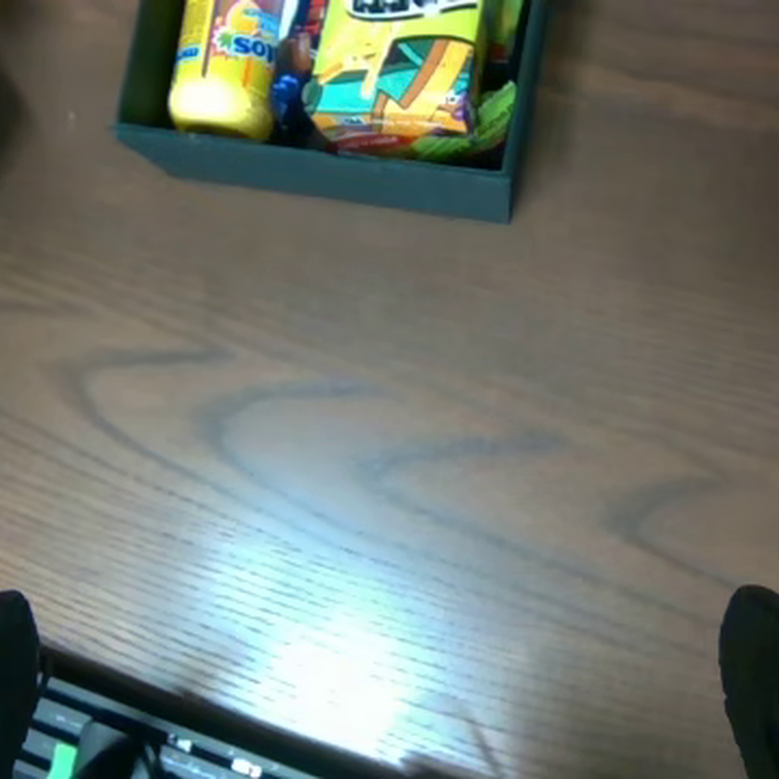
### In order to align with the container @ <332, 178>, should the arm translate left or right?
left

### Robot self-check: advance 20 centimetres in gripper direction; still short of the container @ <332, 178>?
yes

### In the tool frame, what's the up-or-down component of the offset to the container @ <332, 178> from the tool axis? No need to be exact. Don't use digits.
up by two centimetres

